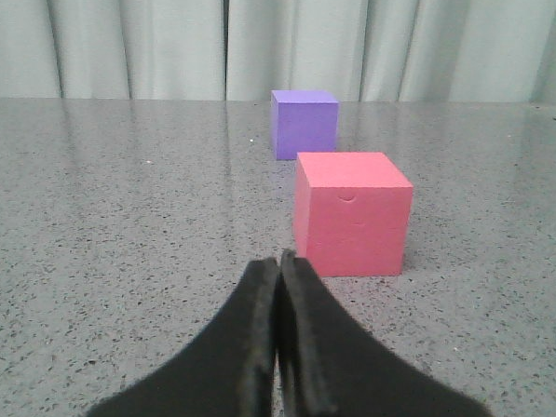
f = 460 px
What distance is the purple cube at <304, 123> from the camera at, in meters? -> Around 0.446 meters.
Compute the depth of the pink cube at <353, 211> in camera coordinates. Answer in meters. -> I'd estimate 0.260 meters.
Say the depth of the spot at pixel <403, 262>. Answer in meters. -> Roughly 0.298 meters.
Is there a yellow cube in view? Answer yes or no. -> No.
